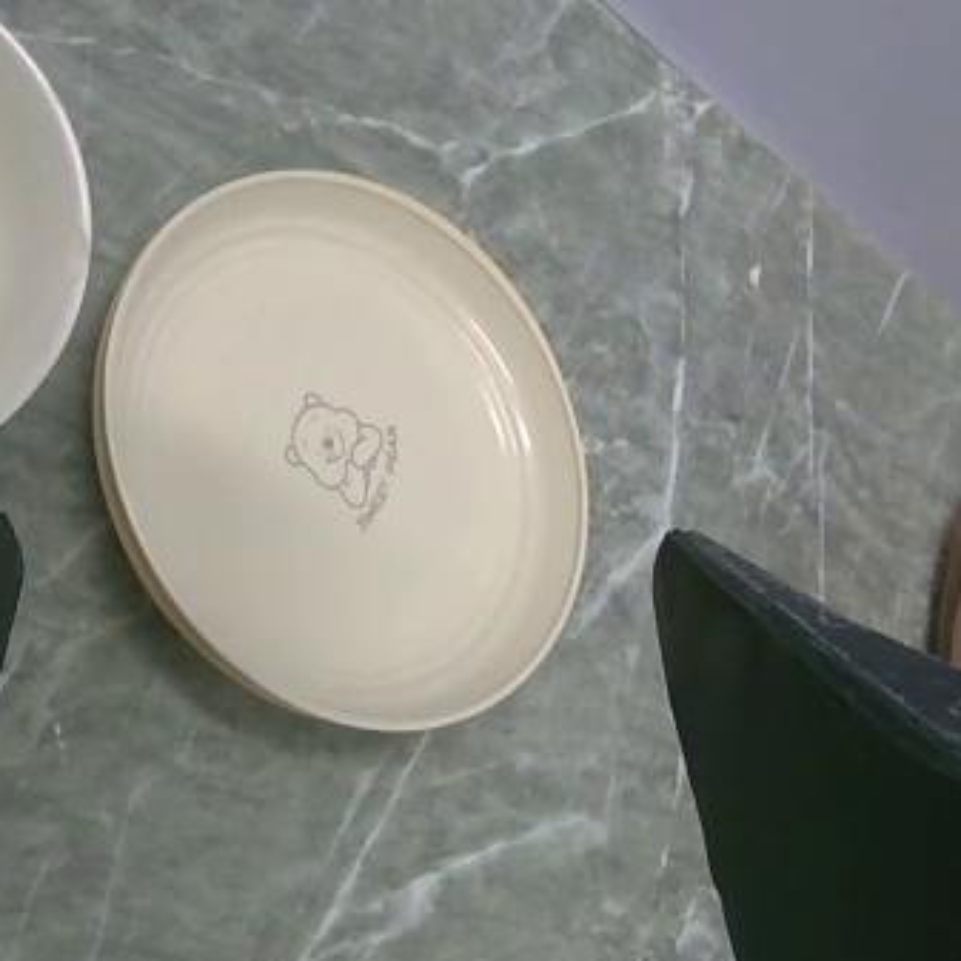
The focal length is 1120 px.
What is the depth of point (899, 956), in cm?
7.8
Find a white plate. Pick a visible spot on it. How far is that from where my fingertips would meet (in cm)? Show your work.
Where the fingertips would meet: pixel (331, 550), depth ≈ 14.9 cm
White plate: pixel (337, 426), depth ≈ 40.2 cm
Forward = object depth − fingertip depth = 40.2 − 14.9 = 25.3 cm
Right of the fingertips ≈ -0.8 cm
Down from the fingertips ≈ -1.5 cm
Straight-line distance = √(forward² + right² + down²) = √(25.3² + (-0.8)² + (-1.5)²) = 25.4 cm
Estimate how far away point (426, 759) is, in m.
0.40
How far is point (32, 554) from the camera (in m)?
0.34
